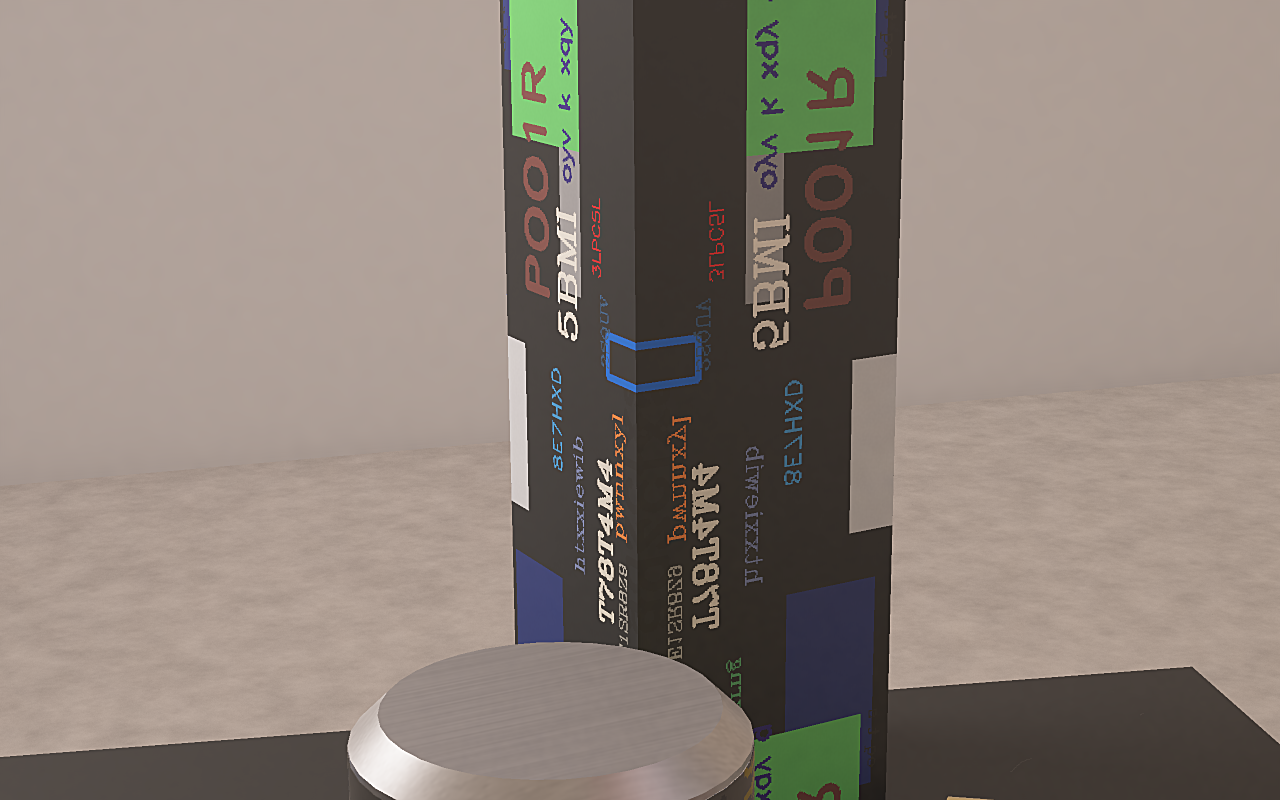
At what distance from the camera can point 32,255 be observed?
3020mm

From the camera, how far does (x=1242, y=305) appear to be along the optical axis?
363.1 centimetres

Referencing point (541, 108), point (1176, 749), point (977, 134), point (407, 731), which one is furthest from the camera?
point (977, 134)

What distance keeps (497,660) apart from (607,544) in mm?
210

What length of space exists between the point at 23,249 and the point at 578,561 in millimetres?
2663

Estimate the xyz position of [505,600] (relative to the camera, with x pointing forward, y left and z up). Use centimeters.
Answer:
(260.4, 16.8, -25.0)

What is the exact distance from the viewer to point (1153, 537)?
2.822 meters

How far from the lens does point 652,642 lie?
49.2cm

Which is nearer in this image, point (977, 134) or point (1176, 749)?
point (1176, 749)

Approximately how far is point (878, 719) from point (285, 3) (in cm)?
265.2

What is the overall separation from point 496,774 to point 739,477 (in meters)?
0.246

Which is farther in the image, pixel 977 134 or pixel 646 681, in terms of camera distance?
pixel 977 134

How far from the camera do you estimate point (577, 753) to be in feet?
0.847

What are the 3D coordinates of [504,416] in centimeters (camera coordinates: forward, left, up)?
(328.9, 21.3, -2.6)

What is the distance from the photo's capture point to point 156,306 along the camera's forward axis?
10.135 ft

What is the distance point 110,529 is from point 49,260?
0.425m

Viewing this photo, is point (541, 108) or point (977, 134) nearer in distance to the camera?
point (541, 108)

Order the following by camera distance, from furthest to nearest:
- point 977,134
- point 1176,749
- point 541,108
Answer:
point 977,134 → point 1176,749 → point 541,108

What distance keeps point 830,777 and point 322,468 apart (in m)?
2.687

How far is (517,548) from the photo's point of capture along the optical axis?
1.781ft

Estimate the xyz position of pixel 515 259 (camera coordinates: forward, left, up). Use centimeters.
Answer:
(52.1, 3.1, 3.5)

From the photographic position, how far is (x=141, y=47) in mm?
2993

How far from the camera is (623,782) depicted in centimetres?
25.2
